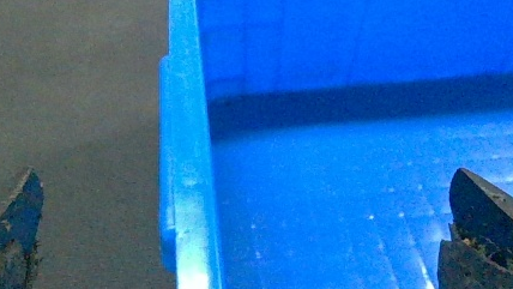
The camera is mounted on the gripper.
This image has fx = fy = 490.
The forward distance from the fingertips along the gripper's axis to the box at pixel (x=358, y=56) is 0.29 m.
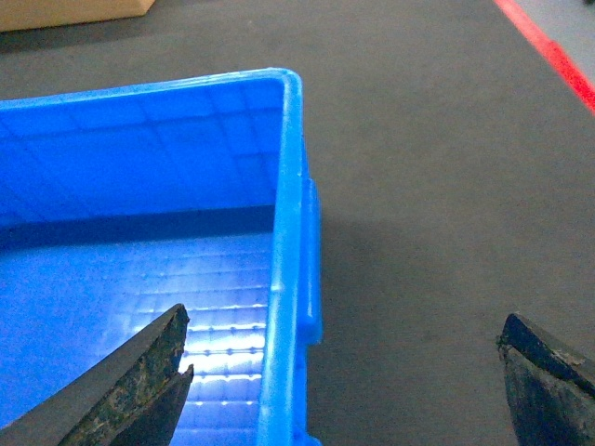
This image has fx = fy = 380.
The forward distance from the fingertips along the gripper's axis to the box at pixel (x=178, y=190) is 0.29 m.
